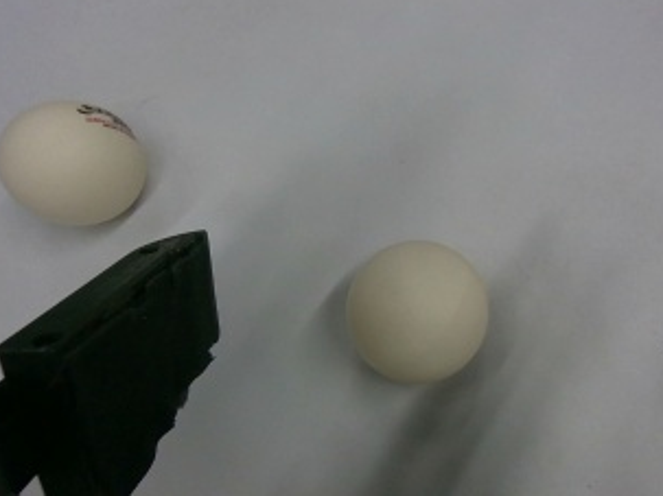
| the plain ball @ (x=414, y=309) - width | 3.8 cm |
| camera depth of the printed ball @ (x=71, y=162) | 13.7 cm |
